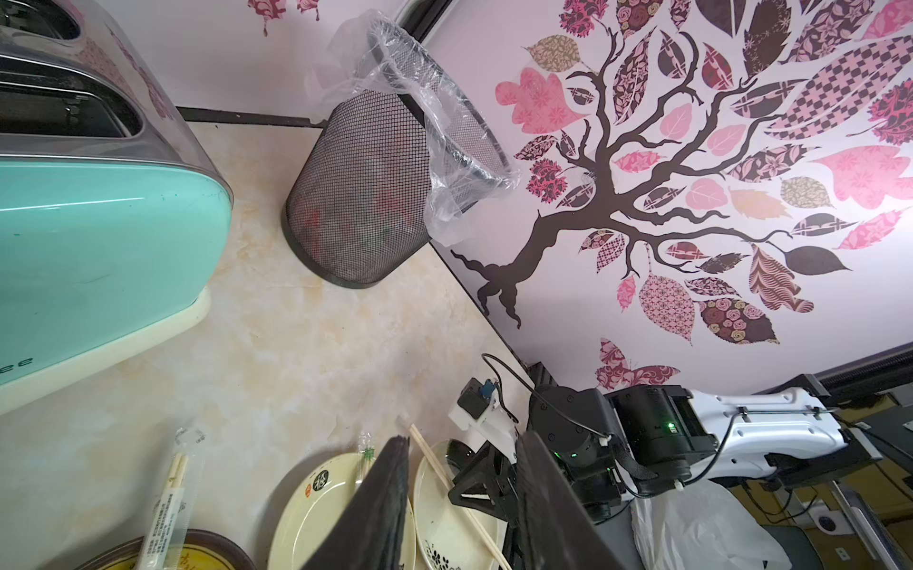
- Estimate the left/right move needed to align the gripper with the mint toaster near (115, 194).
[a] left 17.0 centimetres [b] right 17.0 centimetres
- [a] left 17.0 centimetres
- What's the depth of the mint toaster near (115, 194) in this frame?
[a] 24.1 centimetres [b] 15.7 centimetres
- [b] 15.7 centimetres
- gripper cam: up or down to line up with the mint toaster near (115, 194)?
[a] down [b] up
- [b] up
